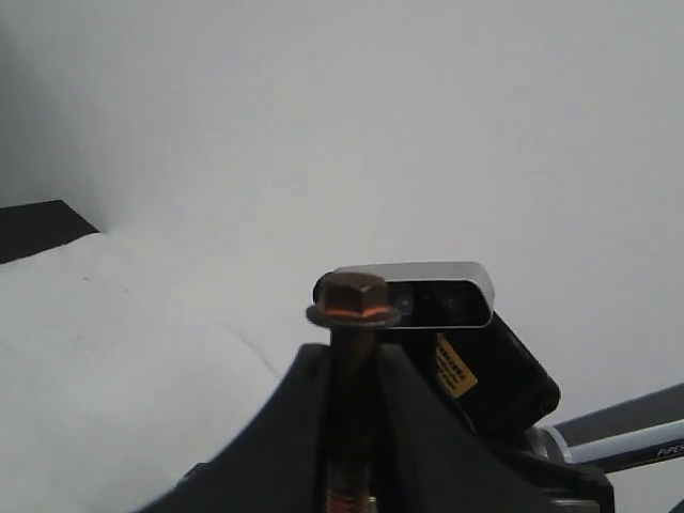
[request] Distance of point column 155, row 155 from the lens? Measure in centimeters. Just the number.
[reply] 65.4
[request] What's the distance to point column 544, row 107 from the camera position? Measure in centimeters. Just the number.
[reply] 54.7
[request] Distance of point column 155, row 155 relative to point column 329, row 316? Measure in centimeters. Just the number.
[reply] 60.5
[request] Please estimate how far point column 407, row 386 lies from point column 544, row 107. Measure in centimeters. Just the number.
[reply] 51.7
[request] Where along the depth axis is point column 373, row 283, counting from the camera? Measure in centimeters. Just the number.
[reply] 10.9
